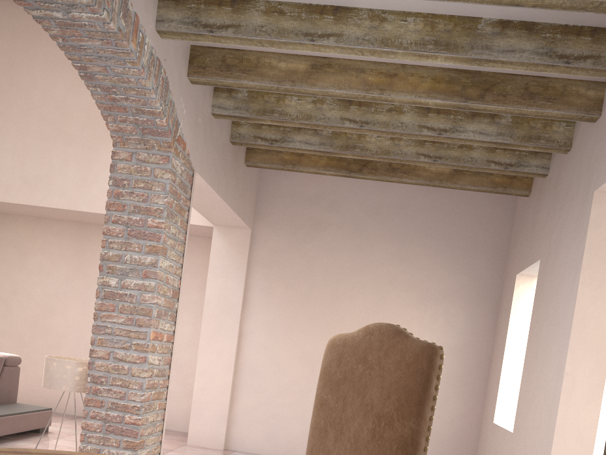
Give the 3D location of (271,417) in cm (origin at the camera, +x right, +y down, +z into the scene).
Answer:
(-33, 188, 578)

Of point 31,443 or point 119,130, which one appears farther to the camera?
point 31,443

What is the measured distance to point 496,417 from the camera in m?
4.97

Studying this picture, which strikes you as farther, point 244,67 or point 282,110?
point 282,110

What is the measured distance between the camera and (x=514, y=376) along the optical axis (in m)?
5.04

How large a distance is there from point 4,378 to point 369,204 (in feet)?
12.7

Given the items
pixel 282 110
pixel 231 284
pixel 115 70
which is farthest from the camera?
pixel 231 284

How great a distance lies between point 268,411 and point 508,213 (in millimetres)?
3056

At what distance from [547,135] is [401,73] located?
1.16m

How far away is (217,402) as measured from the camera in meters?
5.80

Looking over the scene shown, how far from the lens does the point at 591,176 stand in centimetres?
367

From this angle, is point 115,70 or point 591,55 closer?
point 591,55

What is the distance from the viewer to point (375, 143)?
501cm

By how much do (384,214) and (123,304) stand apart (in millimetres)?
3064

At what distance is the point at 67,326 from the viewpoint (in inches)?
274

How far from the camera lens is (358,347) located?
6.58 feet

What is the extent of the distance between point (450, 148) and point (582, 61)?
1682 millimetres

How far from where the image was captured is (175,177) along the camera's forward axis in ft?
13.2

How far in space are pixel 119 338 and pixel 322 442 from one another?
7.15 ft

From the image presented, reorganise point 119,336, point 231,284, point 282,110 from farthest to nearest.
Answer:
point 231,284 > point 282,110 > point 119,336

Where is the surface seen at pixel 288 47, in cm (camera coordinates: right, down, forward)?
(-7, -92, 357)

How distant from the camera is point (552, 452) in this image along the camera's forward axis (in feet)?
10.7

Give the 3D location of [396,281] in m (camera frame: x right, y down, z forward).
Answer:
(0.92, 0.52, 5.93)
